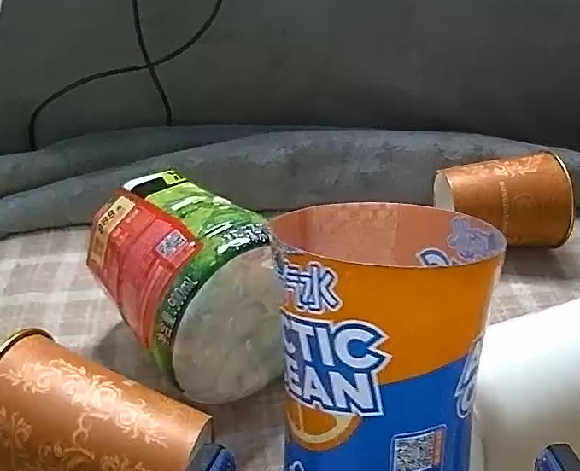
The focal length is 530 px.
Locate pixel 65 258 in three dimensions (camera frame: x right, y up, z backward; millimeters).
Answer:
(-152, -11, -332)

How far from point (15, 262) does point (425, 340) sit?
0.995 feet

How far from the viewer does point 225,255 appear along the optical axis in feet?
0.662

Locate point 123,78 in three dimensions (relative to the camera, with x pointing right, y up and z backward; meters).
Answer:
(-0.121, 0.114, -0.352)

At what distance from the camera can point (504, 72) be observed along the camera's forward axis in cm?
38.9

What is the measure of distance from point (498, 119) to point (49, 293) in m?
0.365

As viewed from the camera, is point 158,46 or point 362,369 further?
point 158,46

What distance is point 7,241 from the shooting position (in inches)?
13.59

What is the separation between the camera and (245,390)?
0.773ft

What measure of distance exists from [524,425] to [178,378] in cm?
13.6

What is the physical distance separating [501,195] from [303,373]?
9.42 inches

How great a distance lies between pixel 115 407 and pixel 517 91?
383 millimetres

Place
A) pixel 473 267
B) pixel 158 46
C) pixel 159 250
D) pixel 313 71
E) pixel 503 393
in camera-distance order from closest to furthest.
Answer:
pixel 473 267 → pixel 503 393 → pixel 159 250 → pixel 158 46 → pixel 313 71

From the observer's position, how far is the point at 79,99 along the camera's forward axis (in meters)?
0.355

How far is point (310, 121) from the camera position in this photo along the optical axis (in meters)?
0.395

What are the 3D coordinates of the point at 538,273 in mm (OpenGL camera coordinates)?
(171, -23, -335)

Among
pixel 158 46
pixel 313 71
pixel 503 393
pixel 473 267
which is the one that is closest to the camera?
pixel 473 267

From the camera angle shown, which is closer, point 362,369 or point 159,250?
point 362,369

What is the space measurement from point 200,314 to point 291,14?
238 mm

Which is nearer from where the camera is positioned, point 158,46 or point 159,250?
point 159,250

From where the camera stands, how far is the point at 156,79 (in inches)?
13.64

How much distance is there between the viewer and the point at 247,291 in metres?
0.211

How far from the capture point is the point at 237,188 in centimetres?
36.6
